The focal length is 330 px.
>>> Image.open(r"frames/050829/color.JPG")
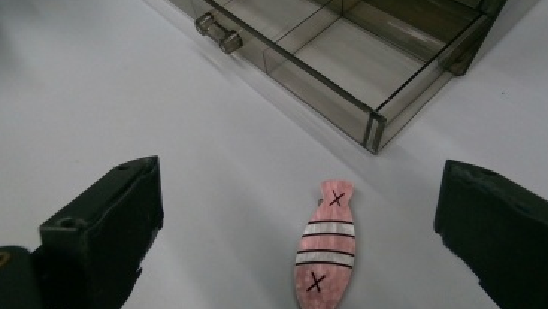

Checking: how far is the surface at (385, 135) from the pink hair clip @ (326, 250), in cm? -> 6.4 cm
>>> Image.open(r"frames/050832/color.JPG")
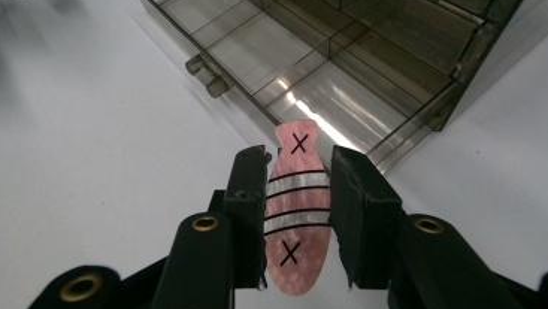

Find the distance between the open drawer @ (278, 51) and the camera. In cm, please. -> 22.2 cm
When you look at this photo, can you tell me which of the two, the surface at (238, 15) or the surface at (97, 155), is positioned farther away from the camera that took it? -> the surface at (238, 15)
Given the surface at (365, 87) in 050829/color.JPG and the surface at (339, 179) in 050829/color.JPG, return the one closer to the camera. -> the surface at (339, 179) in 050829/color.JPG
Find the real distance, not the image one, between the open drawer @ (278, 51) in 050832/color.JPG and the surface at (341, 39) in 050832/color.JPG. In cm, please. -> 4.2 cm
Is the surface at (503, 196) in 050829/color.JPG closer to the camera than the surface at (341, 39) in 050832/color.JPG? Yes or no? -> yes
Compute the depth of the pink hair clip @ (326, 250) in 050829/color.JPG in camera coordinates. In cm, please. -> 13.6 cm
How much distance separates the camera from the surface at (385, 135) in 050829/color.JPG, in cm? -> 16.0 cm
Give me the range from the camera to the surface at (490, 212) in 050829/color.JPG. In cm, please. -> 7.5 cm
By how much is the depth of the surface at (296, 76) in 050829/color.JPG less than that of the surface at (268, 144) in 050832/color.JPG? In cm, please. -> 2.6 cm
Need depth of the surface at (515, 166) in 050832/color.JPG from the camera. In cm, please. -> 16.8 cm
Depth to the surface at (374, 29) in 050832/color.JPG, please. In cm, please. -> 17.2 cm
